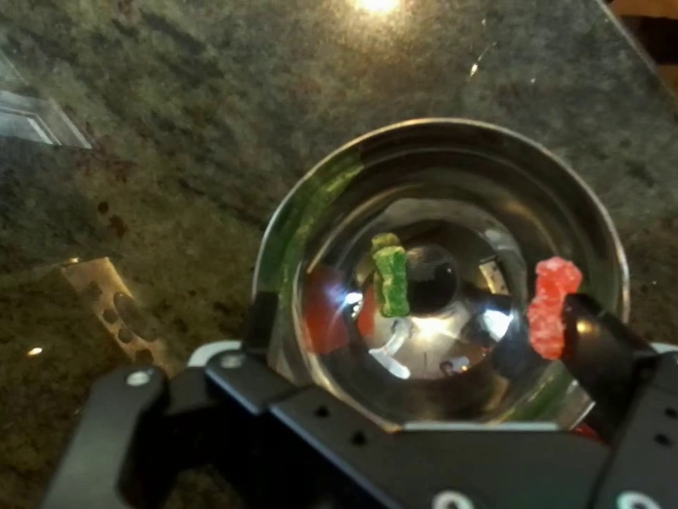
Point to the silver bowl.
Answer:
(429, 162)

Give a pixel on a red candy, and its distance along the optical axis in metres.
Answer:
(551, 304), 0.167 metres

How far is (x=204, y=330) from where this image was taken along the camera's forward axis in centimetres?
24.6

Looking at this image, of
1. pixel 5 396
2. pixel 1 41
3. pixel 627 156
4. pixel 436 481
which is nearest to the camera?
pixel 436 481

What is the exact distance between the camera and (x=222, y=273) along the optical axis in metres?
0.24

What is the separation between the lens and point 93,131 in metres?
0.24

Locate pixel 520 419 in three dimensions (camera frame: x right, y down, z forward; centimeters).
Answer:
(6.1, 5.6, 17.7)

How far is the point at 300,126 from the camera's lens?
0.753ft

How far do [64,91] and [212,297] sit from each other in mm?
119

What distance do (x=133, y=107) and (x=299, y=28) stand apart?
85 millimetres

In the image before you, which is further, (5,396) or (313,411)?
(5,396)

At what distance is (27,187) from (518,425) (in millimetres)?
245

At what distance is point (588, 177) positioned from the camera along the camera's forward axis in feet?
0.72

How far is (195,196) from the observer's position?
0.24 meters

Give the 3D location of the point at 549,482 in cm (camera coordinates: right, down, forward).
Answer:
(3.4, 3.7, 8.4)

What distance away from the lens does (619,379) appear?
13.2cm

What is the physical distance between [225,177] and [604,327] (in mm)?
165

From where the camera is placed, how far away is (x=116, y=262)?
0.25 metres

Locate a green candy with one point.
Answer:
[393, 283]
